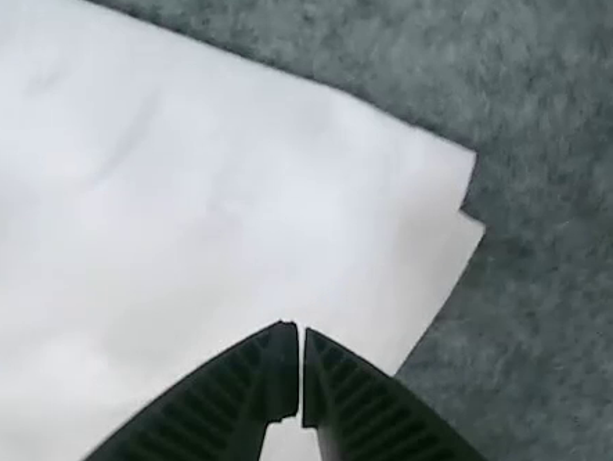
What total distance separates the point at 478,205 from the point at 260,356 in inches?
4.07

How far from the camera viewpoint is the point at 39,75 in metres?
0.176

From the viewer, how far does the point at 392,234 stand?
0.637ft

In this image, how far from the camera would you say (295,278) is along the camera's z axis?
0.635ft

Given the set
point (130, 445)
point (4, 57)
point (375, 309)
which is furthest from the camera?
point (375, 309)

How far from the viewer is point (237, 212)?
7.41 inches

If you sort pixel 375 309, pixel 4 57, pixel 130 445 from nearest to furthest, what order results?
pixel 130 445, pixel 4 57, pixel 375 309

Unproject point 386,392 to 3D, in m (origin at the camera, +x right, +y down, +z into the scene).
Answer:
(0.014, 0.028, 0.109)

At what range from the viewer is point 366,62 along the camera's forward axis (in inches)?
7.29

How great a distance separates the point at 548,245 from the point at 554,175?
0.023 metres

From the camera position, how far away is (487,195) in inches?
7.68

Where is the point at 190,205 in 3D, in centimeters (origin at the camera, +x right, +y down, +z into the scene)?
(-3.4, -0.7, 18.7)

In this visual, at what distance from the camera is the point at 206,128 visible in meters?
0.183

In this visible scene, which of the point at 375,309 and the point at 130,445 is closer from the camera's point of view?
the point at 130,445

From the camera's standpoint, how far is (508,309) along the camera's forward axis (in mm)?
202

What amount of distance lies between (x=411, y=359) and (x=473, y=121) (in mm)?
79

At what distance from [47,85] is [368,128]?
91 millimetres

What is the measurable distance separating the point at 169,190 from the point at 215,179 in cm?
1.4

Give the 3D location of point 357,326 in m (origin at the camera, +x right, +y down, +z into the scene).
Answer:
(0.016, 0.031, 0.198)

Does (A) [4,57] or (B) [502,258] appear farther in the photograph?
(B) [502,258]

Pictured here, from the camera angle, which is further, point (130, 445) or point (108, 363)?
point (108, 363)

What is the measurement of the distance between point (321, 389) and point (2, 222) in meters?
0.116

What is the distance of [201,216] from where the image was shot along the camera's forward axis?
187 millimetres
